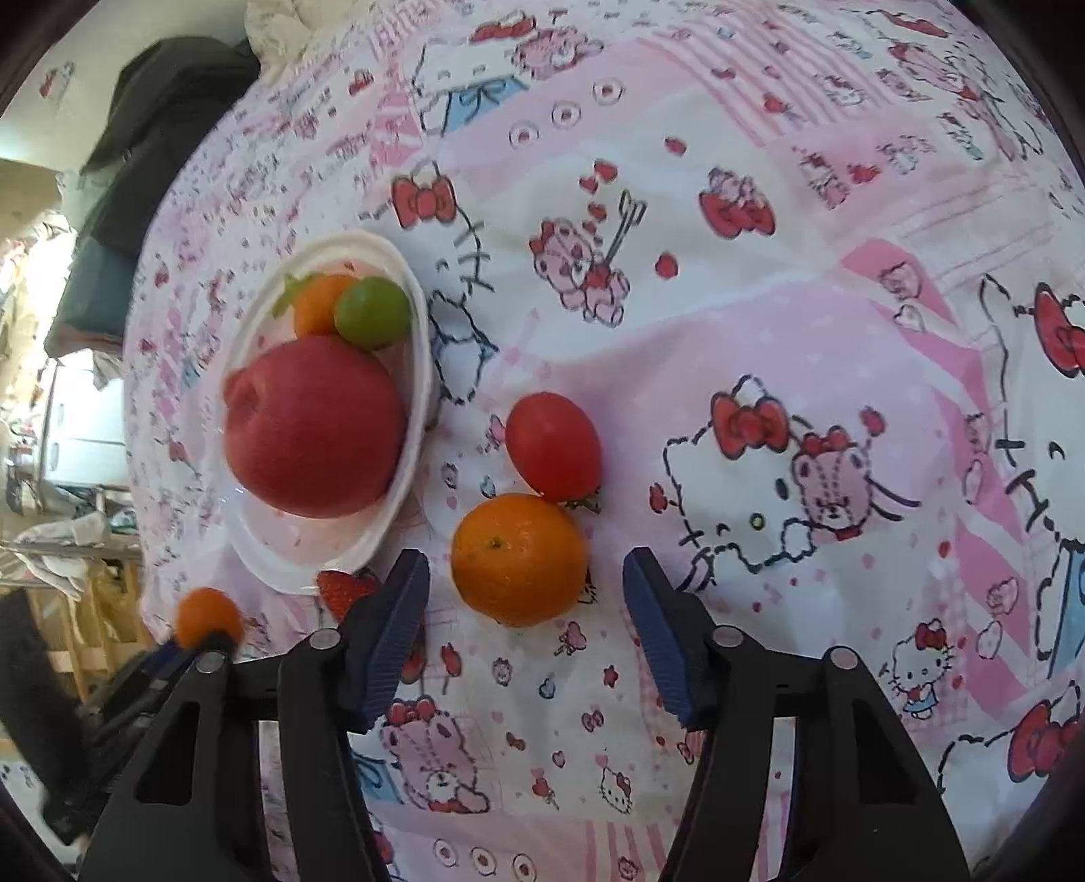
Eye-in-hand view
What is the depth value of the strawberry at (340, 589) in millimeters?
150
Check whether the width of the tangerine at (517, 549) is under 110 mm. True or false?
true
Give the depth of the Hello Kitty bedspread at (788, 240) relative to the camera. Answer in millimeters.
106
